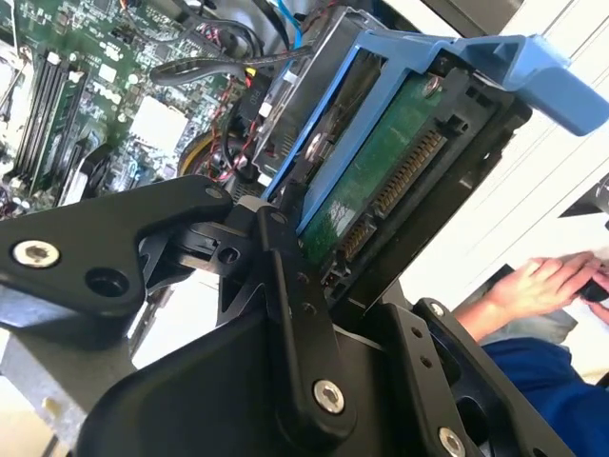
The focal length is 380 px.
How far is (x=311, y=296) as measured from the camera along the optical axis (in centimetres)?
8.7

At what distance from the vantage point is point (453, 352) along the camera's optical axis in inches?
4.25

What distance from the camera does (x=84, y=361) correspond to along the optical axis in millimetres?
63

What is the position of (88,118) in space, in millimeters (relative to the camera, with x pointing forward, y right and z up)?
(372, -214, 108)

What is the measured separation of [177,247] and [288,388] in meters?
0.056

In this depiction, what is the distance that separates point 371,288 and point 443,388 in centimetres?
3.3

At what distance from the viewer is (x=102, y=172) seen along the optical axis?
1.267ft

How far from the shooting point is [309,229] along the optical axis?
12.9cm

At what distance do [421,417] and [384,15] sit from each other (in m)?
0.209

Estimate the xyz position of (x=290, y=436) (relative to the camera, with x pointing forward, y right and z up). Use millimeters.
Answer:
(62, -2, -35)

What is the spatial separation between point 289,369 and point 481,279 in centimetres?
49.9

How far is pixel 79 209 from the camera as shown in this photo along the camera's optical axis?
7.9 cm

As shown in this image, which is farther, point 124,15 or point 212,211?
point 124,15

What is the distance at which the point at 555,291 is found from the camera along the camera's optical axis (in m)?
0.596

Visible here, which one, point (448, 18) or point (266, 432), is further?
point (448, 18)

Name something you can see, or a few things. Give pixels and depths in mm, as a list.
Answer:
- blue sleeve [552,382]: 651 mm

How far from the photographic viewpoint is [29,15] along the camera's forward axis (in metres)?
0.326

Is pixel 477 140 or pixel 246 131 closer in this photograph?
pixel 477 140
